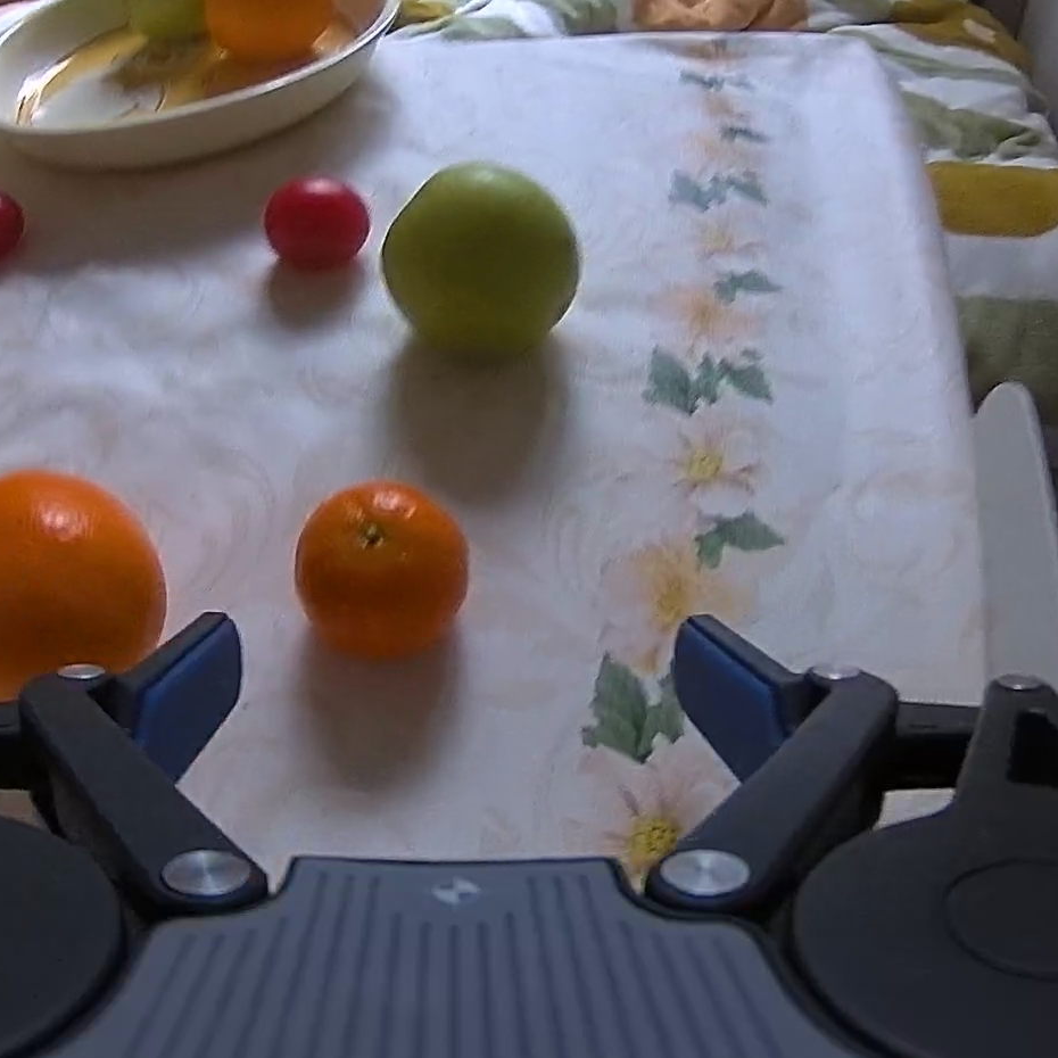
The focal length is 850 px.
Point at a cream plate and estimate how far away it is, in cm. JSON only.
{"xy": [26, 52], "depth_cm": 34.0}
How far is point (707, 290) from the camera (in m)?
0.25
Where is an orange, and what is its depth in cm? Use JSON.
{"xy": [39, 571], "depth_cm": 14.4}
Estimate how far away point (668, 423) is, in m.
0.22
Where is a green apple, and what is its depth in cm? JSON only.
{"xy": [481, 258], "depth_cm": 20.4}
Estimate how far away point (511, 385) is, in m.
0.23
